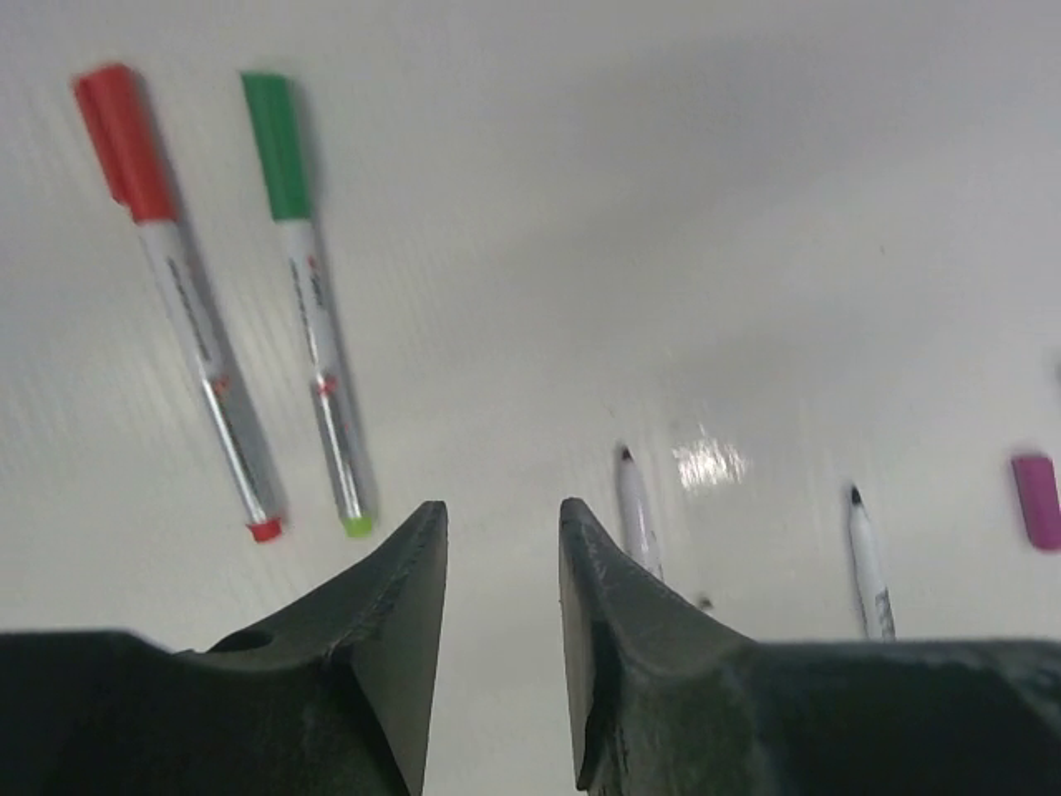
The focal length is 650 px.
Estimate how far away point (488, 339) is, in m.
0.209
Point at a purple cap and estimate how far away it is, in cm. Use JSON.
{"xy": [1033, 468], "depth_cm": 24.6}
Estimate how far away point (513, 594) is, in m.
0.229
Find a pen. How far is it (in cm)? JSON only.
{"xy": [116, 120], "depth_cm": 17.1}
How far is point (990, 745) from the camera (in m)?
0.032
